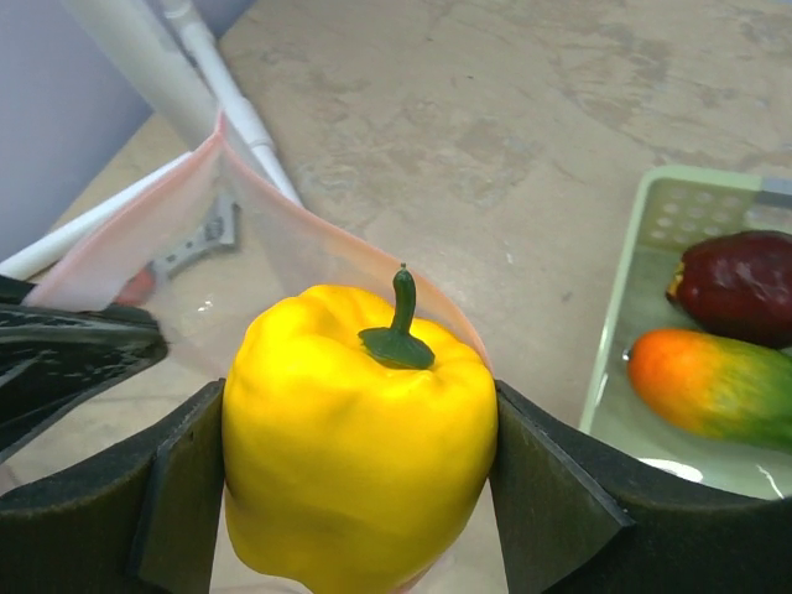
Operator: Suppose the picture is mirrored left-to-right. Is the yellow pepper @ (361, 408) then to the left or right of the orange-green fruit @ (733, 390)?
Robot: right
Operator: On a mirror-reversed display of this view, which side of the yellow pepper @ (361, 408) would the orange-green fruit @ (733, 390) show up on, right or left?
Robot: left
